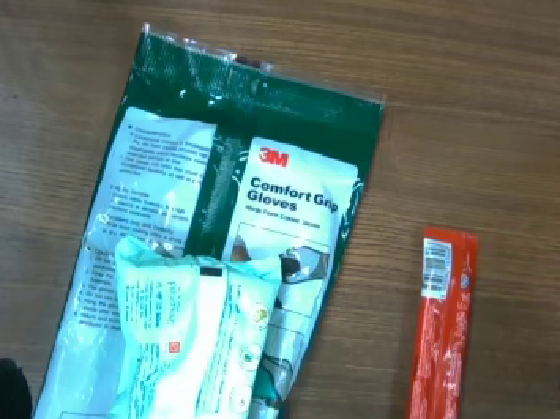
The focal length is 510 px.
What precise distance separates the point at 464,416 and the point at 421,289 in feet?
0.25

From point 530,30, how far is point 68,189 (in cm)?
29.0

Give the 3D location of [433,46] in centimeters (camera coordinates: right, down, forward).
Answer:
(9.2, -9.9, 30.5)

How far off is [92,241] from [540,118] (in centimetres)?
26.7

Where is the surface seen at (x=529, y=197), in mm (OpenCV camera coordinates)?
(149, -7, 300)

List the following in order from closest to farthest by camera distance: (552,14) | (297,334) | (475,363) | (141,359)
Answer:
(141,359)
(297,334)
(475,363)
(552,14)

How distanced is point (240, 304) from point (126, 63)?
0.15m

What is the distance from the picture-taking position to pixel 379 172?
29.4 centimetres

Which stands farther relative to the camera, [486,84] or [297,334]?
[486,84]

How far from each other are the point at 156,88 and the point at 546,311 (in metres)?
0.26

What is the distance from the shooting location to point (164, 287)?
0.778 ft

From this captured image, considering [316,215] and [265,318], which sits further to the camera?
[316,215]

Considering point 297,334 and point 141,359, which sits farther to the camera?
point 297,334

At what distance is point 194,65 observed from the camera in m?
0.28

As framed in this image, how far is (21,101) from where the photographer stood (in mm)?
281

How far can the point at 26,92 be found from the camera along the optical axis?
28.2 centimetres

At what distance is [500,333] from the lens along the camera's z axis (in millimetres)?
290

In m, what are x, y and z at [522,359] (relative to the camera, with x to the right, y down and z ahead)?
(0.140, 0.087, 0.289)

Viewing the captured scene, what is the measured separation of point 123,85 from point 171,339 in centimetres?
14.3

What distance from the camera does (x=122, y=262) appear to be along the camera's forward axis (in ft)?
0.78

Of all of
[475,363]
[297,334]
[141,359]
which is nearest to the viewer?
[141,359]

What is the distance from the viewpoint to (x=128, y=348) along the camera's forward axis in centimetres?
23.7

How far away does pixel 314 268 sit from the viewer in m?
0.27
